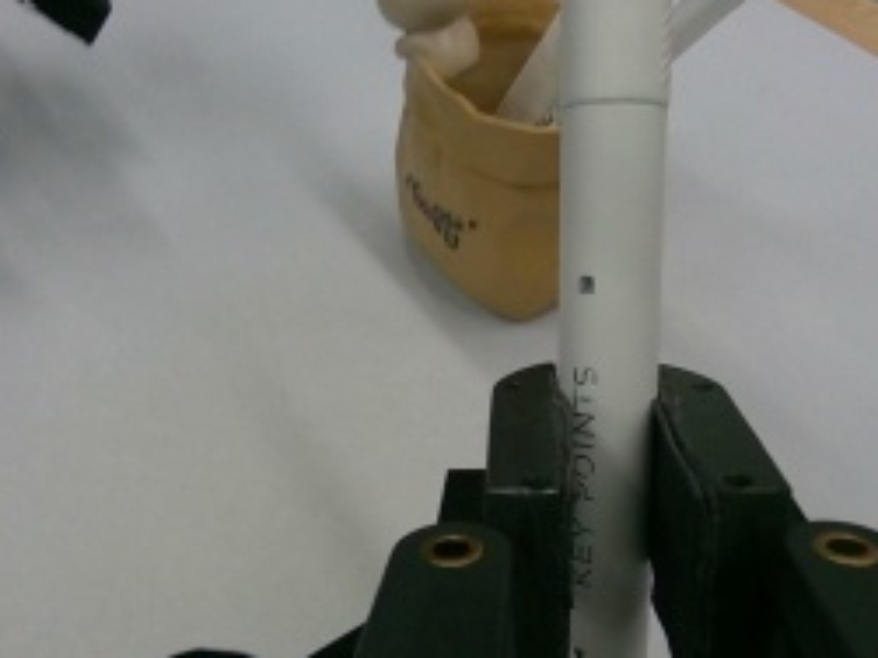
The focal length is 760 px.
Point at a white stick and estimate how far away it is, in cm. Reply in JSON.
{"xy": [624, 61], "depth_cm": 8.1}
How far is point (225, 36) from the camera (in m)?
0.360
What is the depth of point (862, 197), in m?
0.316
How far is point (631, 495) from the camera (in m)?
0.091
